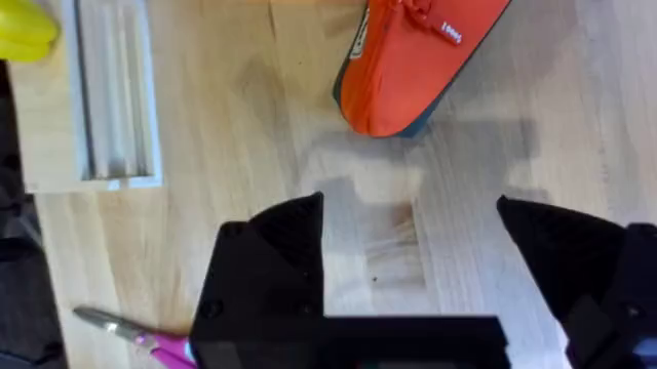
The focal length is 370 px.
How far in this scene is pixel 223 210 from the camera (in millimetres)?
353

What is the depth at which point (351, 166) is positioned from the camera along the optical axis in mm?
317

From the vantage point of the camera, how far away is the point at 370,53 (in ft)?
0.77

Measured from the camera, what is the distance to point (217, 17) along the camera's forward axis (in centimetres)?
34.1

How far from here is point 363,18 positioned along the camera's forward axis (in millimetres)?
264

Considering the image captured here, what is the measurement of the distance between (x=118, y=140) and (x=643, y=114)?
1.397 ft

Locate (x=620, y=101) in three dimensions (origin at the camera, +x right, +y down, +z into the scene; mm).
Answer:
(209, -61, 265)

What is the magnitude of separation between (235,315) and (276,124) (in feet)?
0.81

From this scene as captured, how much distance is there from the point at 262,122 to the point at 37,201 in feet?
0.93

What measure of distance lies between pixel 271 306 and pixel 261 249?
0.095 ft

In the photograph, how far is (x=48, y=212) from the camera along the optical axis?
0.41 metres

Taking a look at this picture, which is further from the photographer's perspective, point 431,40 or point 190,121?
point 190,121

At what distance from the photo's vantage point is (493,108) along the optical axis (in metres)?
0.29

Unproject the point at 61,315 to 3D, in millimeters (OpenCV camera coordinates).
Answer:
(-293, 141, 414)

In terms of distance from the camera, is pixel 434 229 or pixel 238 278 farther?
pixel 434 229

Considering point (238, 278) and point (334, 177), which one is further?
point (334, 177)

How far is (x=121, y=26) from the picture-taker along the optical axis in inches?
13.73

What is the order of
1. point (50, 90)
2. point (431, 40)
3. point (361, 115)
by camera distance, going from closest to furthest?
point (431, 40)
point (361, 115)
point (50, 90)

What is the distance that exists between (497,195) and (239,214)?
0.728 ft

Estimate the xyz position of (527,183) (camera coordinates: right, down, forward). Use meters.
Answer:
(0.153, -0.003, 0.283)

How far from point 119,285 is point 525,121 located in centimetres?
41.2

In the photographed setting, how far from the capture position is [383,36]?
0.22 meters

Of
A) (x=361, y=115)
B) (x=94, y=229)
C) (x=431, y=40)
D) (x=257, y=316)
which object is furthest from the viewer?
(x=94, y=229)
